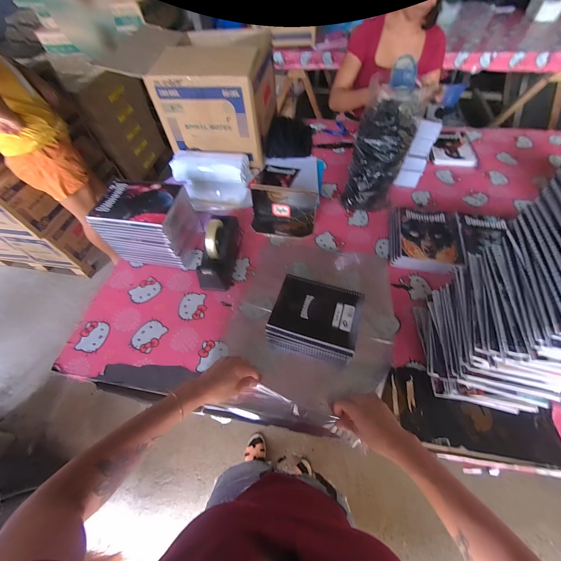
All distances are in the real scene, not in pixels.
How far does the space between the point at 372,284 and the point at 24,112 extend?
1.69 m

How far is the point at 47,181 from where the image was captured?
52.20 inches

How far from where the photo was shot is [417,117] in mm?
642

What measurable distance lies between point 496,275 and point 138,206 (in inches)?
30.48

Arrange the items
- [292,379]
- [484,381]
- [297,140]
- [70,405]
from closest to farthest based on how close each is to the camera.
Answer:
[484,381], [292,379], [297,140], [70,405]

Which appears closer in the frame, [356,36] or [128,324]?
[128,324]

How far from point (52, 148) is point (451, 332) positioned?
1.87 metres

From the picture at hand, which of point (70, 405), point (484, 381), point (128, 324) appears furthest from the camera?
point (70, 405)

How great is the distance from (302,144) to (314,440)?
4.557 ft

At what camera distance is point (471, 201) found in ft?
2.87

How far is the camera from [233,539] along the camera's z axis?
216 millimetres

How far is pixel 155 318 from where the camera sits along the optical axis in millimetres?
669

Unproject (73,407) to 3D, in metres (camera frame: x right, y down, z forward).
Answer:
(-1.203, 0.742, 1.488)

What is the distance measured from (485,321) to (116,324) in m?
0.81

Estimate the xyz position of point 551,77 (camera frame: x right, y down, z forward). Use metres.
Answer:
(1.896, -1.419, 1.786)

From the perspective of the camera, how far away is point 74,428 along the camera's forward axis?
152.1cm

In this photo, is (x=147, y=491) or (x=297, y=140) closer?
(x=297, y=140)

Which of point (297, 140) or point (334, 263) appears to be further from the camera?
point (297, 140)

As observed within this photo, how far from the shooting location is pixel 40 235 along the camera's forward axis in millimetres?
1553

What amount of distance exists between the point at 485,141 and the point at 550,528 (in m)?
1.69

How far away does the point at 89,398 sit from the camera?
1.46 metres

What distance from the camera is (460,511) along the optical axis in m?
0.34

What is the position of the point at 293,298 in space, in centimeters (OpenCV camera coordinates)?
(3.1, 4.4, 61.1)
